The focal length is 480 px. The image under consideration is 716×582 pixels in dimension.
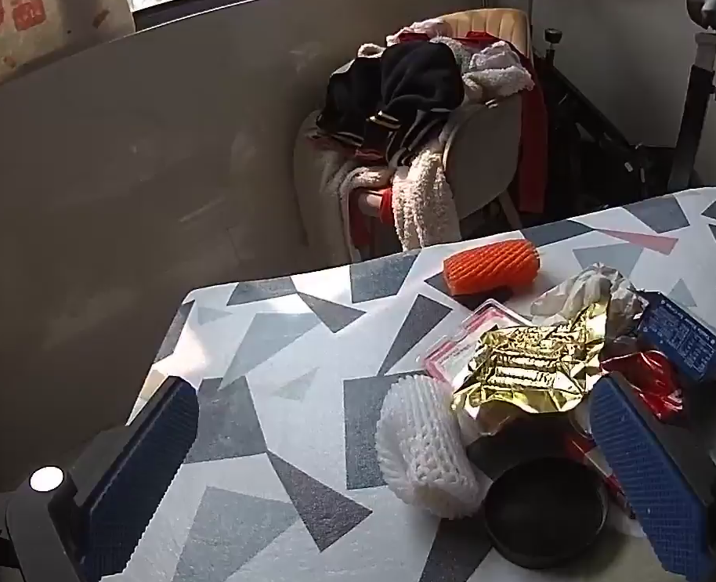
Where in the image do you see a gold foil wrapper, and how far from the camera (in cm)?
[526, 369], 37.3 cm

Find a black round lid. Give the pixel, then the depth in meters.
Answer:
[546,514], 0.320 meters

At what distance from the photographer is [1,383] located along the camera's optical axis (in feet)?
3.54

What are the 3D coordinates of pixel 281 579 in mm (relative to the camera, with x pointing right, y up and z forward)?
(-62, -227, 327)

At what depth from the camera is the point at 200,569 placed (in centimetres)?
34.3

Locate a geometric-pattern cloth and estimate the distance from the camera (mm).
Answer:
[268, 502], 397 mm

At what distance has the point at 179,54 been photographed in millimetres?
1071

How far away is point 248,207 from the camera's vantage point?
1.34 metres

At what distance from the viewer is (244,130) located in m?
1.25

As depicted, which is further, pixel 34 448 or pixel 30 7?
pixel 34 448

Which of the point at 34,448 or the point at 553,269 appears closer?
the point at 553,269

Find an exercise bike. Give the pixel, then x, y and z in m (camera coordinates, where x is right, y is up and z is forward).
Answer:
(694, 115), at (0.833, 0.416, 0.924)

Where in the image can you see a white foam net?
[424, 447]

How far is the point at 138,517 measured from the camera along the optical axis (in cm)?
8.4

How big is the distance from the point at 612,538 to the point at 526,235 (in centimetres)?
49.0

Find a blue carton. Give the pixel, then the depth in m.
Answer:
[687, 337], 0.332 m

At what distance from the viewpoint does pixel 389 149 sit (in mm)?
1113

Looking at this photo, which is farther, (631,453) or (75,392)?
(75,392)

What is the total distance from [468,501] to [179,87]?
116.4cm

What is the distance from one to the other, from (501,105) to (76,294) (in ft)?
3.85

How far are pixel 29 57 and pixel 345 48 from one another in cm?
92.7

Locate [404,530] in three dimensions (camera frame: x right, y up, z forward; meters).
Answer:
(0.034, -0.190, 0.346)

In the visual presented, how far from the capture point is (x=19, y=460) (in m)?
1.18
